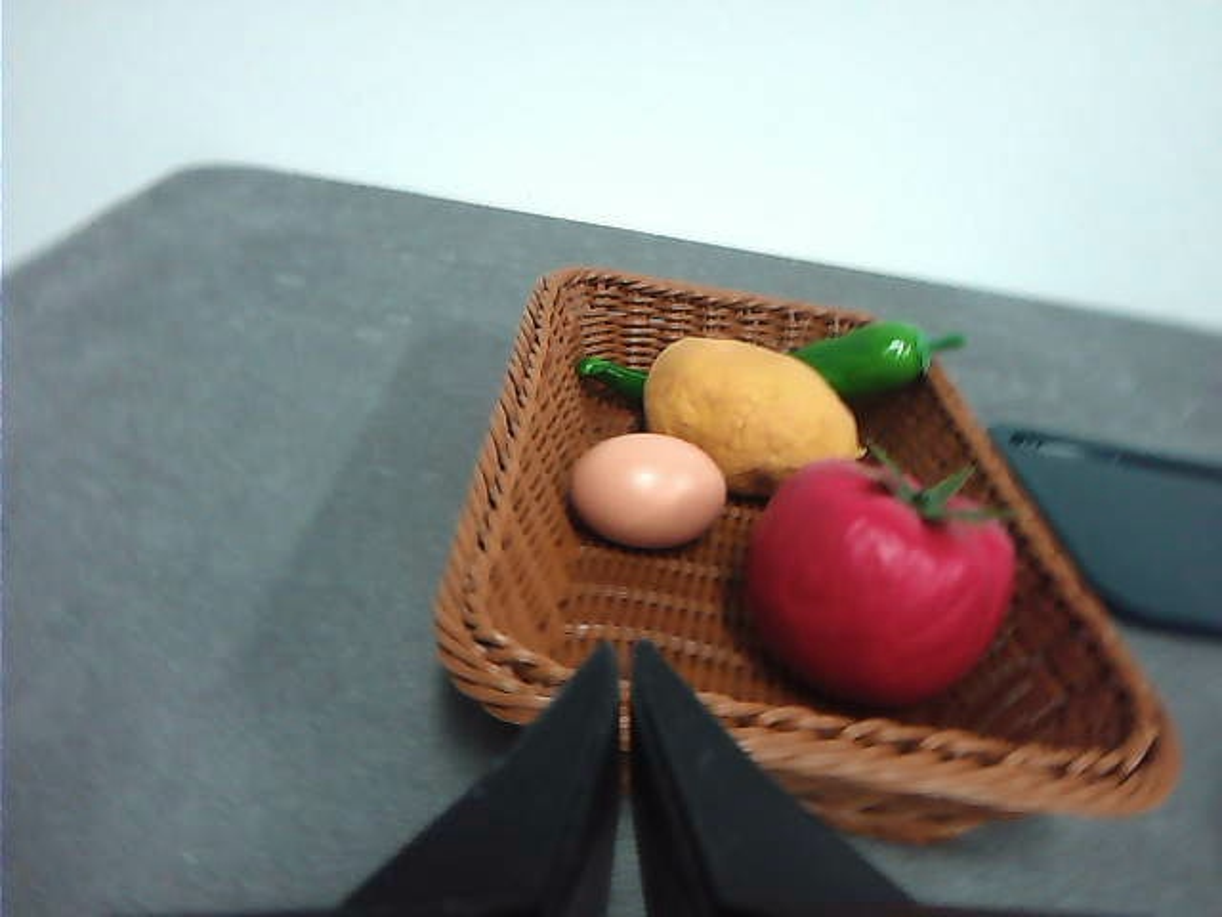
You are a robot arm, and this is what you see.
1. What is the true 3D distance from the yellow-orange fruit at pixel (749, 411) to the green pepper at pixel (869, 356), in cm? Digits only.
8.7
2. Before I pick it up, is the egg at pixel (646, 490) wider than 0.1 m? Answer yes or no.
No.
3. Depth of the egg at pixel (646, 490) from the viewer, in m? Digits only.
0.312
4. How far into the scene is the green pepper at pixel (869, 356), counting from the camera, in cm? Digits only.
39.8
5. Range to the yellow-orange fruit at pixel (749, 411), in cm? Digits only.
34.5
